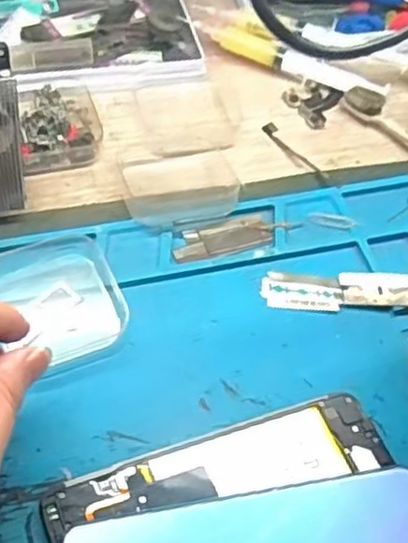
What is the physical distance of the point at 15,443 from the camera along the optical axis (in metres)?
0.280

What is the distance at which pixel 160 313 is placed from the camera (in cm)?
33.2

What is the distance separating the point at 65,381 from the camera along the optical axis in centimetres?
30.1

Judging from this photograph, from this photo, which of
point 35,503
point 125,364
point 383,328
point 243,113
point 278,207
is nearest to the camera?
point 35,503

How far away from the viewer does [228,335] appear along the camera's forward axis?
1.091 ft

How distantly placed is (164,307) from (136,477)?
3.70 inches

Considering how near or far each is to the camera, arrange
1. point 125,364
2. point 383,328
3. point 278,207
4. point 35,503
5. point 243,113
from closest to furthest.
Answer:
1. point 35,503
2. point 125,364
3. point 383,328
4. point 278,207
5. point 243,113

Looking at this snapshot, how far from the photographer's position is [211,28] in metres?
0.460

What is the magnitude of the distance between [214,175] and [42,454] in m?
0.199

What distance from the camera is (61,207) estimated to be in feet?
1.239

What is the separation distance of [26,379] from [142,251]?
0.128m

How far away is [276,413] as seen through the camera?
0.303 m

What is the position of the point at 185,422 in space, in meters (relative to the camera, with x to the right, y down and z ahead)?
(-0.009, 0.071, 0.300)

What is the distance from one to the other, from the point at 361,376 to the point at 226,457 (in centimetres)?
8.8

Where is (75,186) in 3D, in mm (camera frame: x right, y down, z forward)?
(-75, -47, 387)

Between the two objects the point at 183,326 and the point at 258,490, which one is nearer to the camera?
the point at 258,490

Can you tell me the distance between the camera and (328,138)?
43.9 cm

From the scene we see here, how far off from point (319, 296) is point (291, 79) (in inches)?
6.65

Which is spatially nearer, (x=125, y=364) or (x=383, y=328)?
(x=125, y=364)

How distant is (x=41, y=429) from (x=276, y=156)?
22.7cm

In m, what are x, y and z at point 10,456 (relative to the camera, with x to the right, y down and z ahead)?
(-0.086, 0.082, 0.277)

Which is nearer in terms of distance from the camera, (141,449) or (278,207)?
(141,449)

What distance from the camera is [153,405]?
303 millimetres
